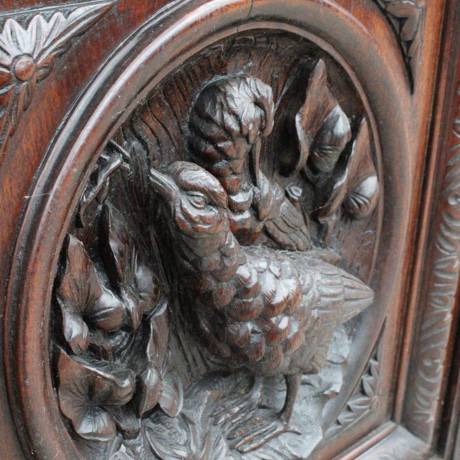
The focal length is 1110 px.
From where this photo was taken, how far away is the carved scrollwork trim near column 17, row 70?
That's 0.58 metres.

